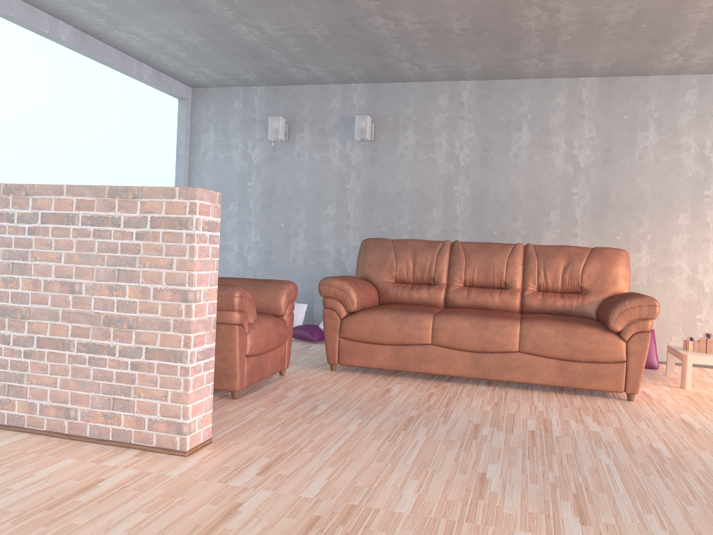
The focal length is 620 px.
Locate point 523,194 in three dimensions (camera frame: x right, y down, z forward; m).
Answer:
(1.51, -0.67, 5.61)

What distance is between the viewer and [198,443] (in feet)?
8.25

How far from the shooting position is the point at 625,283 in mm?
4457

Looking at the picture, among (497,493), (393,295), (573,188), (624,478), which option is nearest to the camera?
(497,493)

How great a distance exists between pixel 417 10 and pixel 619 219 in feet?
8.59

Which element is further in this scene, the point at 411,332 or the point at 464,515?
the point at 411,332

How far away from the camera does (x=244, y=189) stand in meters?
6.33

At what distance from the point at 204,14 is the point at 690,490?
409 centimetres

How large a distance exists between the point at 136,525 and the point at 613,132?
500 cm

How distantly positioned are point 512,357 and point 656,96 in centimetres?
291

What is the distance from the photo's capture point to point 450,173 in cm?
578

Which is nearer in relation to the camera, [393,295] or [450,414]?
[450,414]

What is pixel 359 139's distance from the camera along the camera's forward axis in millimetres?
5952

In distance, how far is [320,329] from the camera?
5635mm

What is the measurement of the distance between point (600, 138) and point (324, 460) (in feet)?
13.7

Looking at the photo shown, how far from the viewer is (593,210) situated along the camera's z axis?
5.45m

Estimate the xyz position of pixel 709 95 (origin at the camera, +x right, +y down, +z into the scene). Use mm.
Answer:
(2967, -1450, 5195)

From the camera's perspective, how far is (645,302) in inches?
147

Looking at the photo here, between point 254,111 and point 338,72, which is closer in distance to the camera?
point 338,72

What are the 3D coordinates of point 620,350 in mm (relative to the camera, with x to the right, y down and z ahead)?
(1607, 503, 3766)

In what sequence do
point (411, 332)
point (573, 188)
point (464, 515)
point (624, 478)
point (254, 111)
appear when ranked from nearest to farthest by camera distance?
1. point (464, 515)
2. point (624, 478)
3. point (411, 332)
4. point (573, 188)
5. point (254, 111)

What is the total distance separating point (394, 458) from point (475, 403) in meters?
1.15

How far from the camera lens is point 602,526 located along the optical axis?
1.96m
